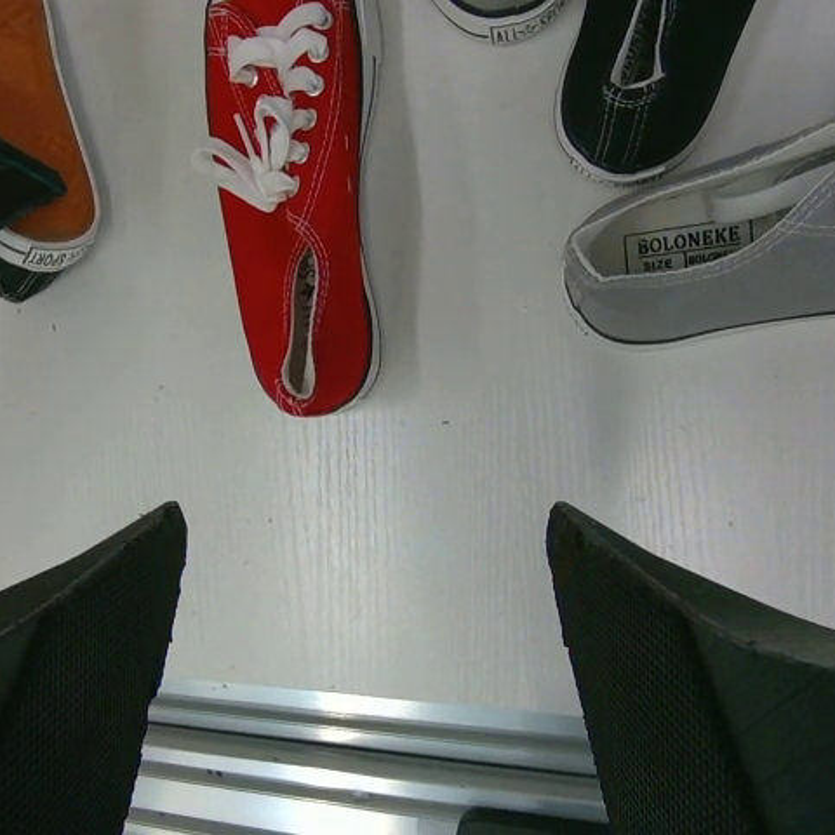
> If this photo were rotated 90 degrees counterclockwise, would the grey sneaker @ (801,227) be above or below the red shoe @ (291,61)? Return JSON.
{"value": "above"}
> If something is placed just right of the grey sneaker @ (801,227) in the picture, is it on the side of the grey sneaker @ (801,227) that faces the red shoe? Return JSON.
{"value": "no"}
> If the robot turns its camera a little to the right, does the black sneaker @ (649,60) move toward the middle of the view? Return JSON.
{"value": "yes"}
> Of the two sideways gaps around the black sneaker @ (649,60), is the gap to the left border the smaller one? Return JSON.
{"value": "no"}
